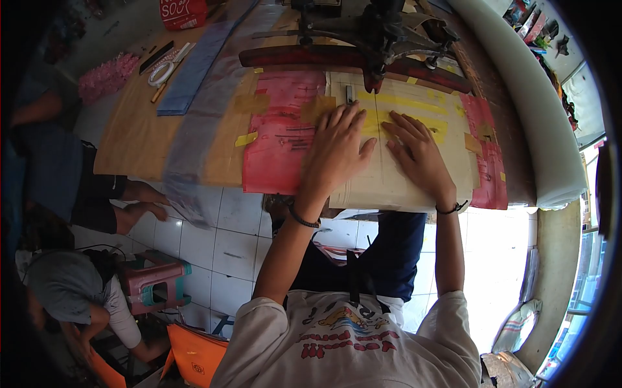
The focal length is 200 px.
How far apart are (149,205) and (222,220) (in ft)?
1.917

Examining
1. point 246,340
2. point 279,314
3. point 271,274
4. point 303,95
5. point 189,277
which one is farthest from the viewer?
point 189,277

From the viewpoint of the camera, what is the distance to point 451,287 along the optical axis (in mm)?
282

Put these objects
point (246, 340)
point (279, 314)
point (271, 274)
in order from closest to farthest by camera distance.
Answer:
point (246, 340) < point (279, 314) < point (271, 274)

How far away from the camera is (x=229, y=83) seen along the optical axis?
0.370 metres

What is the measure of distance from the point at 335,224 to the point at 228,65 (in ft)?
3.202

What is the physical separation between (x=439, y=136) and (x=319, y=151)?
0.258m

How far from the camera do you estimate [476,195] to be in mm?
306

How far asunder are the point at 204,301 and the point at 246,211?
2.314 feet

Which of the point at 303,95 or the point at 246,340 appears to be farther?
the point at 303,95

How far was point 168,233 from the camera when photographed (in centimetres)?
116.7

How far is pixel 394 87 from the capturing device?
1.180ft

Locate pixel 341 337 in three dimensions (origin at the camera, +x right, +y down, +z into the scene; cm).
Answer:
(5.4, 23.0, 24.5)

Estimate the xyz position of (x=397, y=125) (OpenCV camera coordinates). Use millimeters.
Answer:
(164, -118, 319)

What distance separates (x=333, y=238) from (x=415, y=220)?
0.730m

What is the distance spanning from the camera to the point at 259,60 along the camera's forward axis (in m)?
0.311

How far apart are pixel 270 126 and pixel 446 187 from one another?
324mm

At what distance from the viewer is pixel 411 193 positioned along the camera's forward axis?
318 millimetres

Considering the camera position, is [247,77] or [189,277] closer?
[247,77]

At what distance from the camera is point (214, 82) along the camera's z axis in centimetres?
37.3

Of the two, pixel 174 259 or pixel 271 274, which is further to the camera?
pixel 174 259

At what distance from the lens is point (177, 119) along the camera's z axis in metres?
0.356

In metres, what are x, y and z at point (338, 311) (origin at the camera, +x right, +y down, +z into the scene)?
(0.064, 0.245, 0.346)
